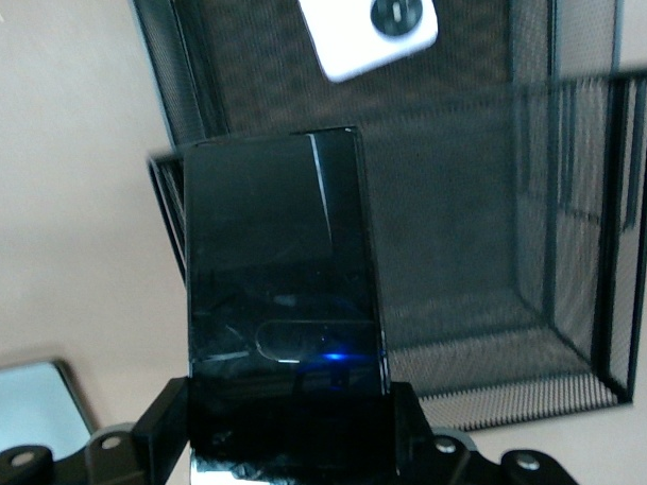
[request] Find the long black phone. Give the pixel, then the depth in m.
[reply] (x=282, y=299), 0.155 meters
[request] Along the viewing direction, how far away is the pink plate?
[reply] The camera can't see the pink plate from here.
